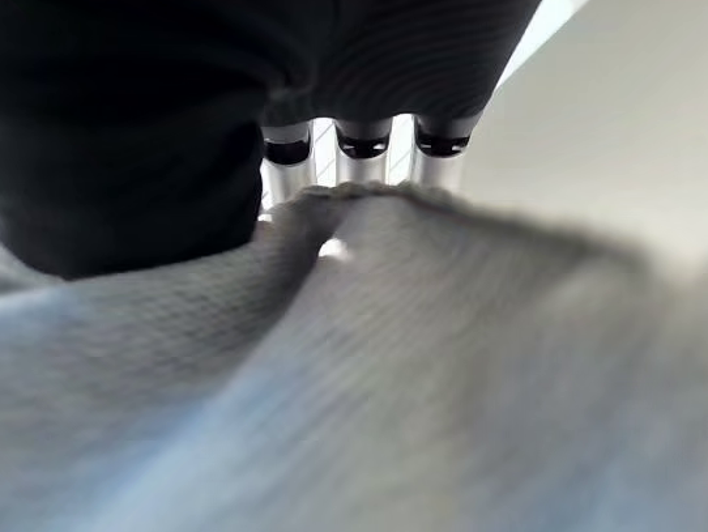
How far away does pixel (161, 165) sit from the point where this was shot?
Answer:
49mm
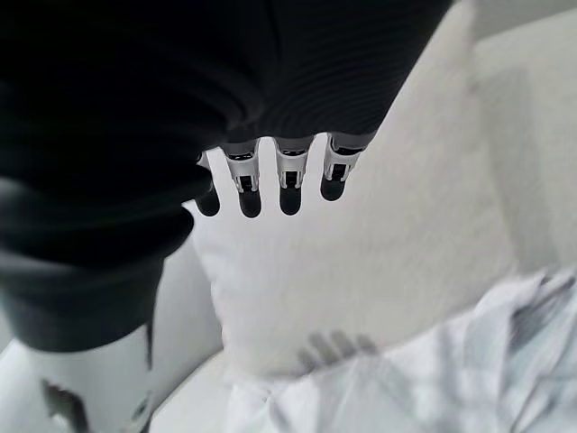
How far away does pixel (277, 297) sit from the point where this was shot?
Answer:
340mm
